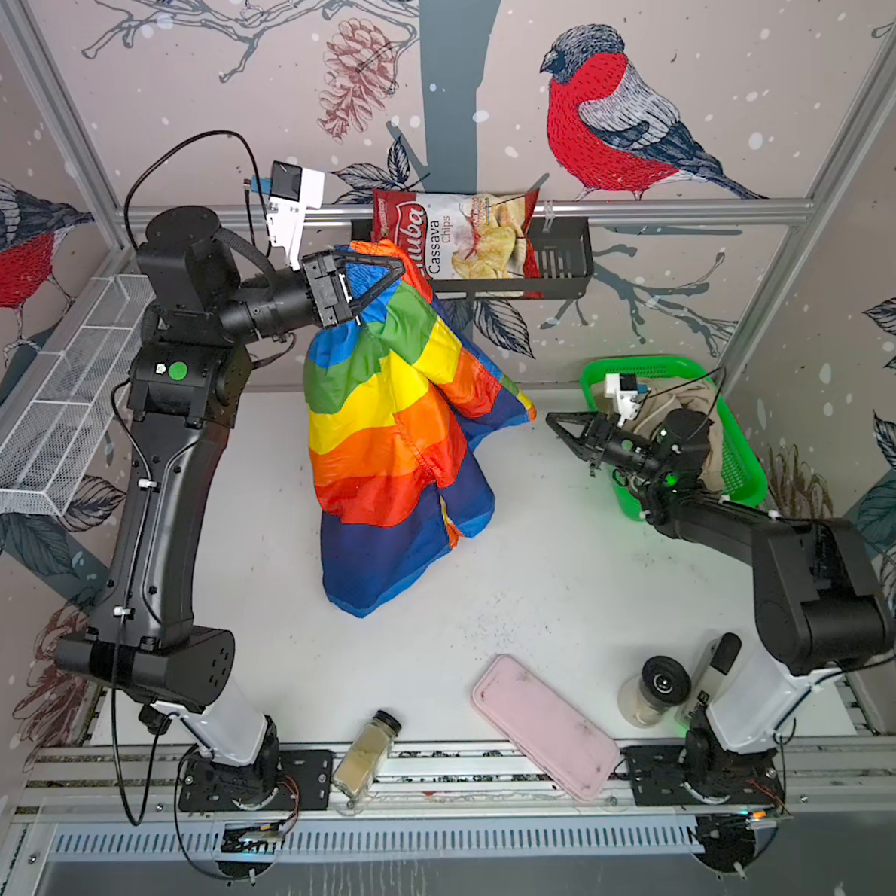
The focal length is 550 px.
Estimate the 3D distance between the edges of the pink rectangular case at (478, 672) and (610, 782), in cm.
21.6
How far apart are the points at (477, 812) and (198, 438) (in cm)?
62.5
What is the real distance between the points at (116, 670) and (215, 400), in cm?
21.2
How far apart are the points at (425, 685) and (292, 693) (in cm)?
20.3
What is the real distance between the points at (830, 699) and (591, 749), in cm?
39.0
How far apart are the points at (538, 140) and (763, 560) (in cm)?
73.6
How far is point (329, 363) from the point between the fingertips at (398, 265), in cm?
14.6
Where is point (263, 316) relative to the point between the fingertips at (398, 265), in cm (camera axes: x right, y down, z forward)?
-12.0, 6.4, -5.6
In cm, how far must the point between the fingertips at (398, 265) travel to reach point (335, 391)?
17.7
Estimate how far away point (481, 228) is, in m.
0.893
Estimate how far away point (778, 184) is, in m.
0.950
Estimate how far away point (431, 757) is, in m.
0.773
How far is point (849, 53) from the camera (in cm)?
81.0
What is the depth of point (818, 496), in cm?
96.7
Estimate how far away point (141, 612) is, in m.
0.415
